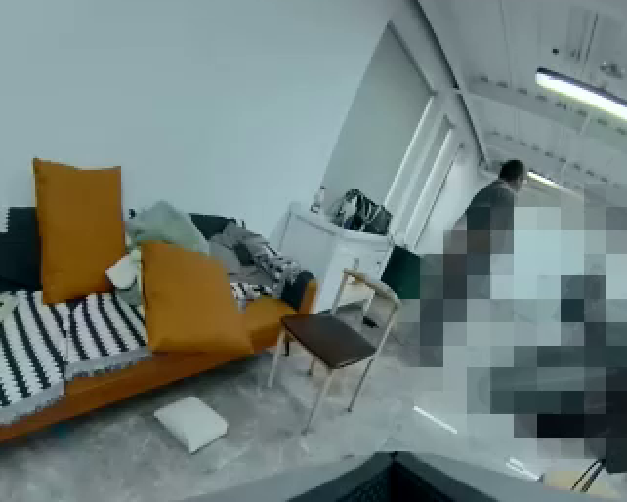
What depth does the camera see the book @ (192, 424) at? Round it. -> It's 105 cm away.
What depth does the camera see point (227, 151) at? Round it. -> It's 169 cm away.
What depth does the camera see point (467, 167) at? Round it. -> It's 442 cm away.
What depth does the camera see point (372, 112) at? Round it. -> It's 259 cm away.
